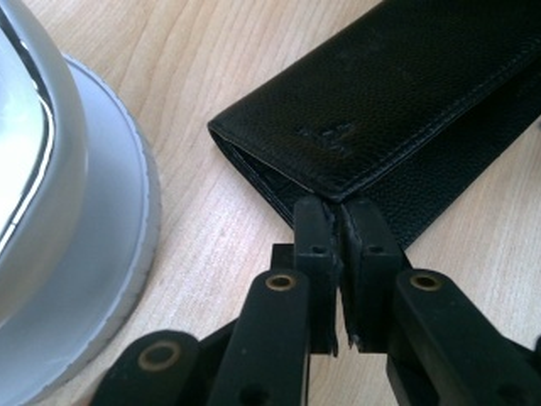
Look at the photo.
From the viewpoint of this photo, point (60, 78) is 0.11 metres away.
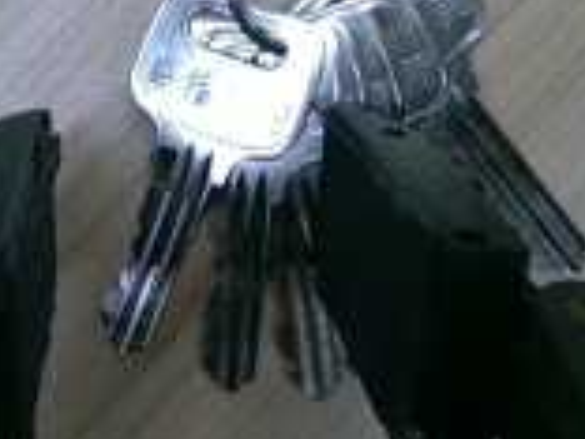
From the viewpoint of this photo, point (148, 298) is 0.12 metres away.
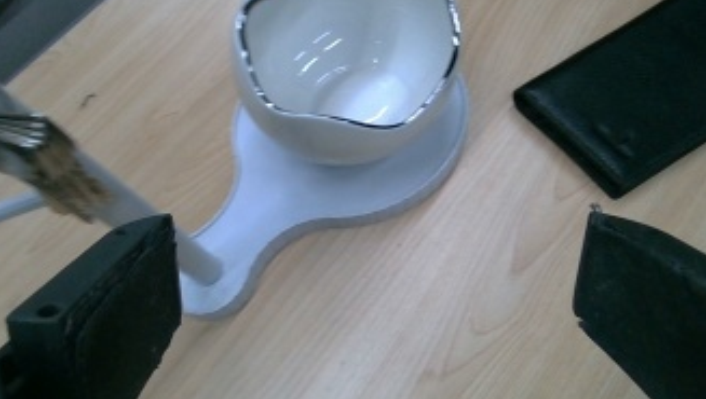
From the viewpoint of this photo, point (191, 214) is 0.37 metres away.
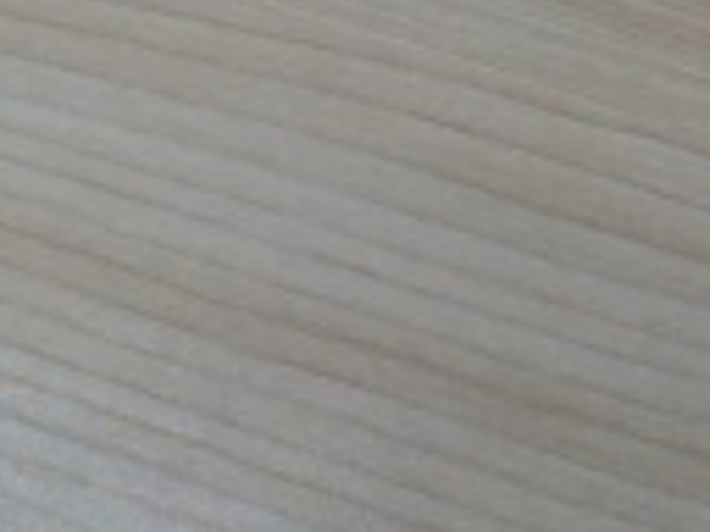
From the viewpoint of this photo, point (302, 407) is 0.14 metres away.
